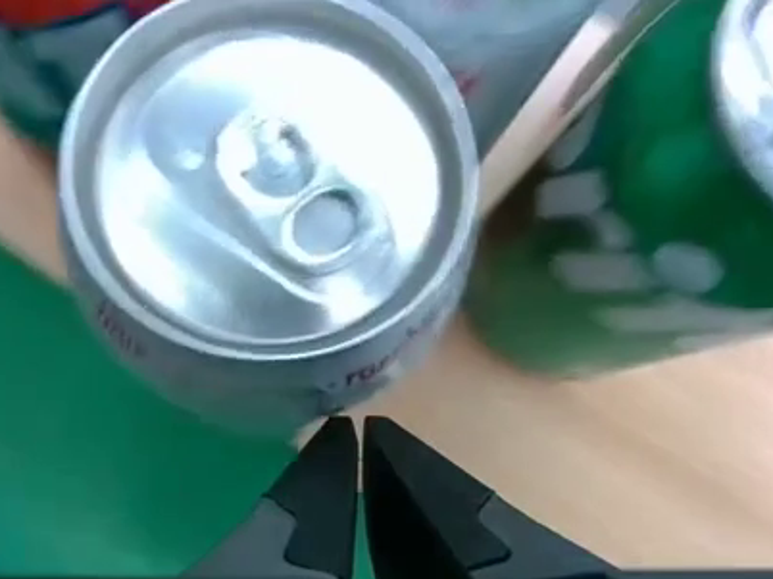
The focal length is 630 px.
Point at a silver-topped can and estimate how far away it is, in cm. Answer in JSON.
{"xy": [268, 166], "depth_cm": 8.3}
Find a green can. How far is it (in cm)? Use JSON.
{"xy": [712, 222], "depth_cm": 9.6}
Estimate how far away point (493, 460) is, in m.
0.199
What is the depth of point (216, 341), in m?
0.081
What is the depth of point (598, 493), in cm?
20.0
